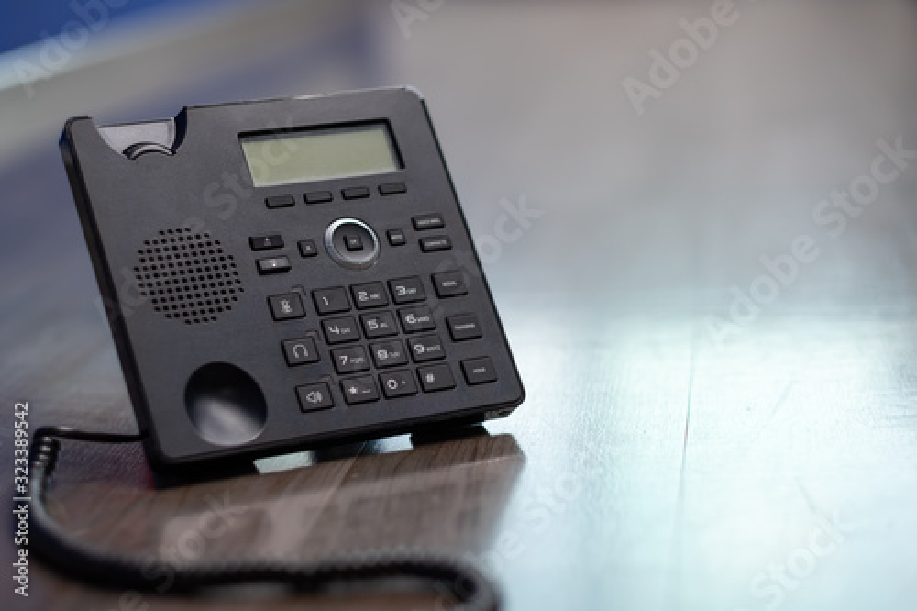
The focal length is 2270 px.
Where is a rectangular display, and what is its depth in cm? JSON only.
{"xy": [320, 155], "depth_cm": 113.5}
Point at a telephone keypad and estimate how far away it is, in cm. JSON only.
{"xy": [391, 340], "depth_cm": 107.9}
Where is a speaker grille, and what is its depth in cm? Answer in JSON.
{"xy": [187, 276], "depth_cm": 105.3}
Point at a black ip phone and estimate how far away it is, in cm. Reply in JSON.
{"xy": [281, 294], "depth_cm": 107.2}
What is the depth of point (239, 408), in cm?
103.5
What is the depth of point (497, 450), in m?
1.053
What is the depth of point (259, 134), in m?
1.122
